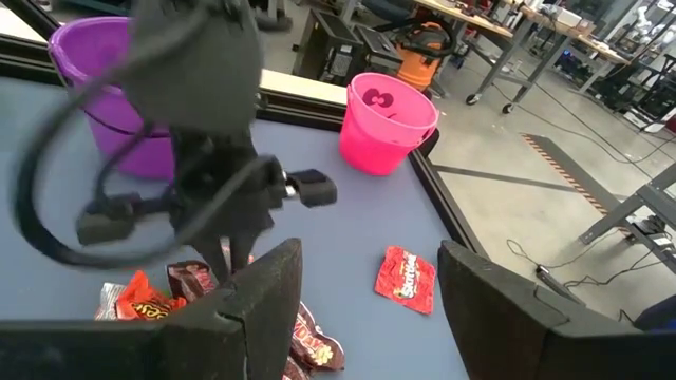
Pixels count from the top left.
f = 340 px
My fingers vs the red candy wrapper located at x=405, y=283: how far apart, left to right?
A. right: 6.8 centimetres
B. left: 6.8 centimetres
A
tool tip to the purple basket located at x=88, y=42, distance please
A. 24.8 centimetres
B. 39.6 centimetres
B
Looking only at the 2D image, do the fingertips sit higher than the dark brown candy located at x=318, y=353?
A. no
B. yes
B
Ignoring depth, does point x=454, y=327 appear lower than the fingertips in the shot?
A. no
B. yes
B
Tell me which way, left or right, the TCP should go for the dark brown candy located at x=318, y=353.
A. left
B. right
A
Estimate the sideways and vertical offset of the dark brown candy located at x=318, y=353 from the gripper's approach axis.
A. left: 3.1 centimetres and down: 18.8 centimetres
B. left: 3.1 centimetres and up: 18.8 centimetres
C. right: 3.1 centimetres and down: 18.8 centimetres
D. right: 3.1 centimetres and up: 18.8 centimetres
A
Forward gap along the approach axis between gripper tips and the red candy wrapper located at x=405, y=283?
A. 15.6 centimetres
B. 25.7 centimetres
B
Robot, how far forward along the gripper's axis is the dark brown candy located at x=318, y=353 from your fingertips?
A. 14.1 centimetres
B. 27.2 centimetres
A
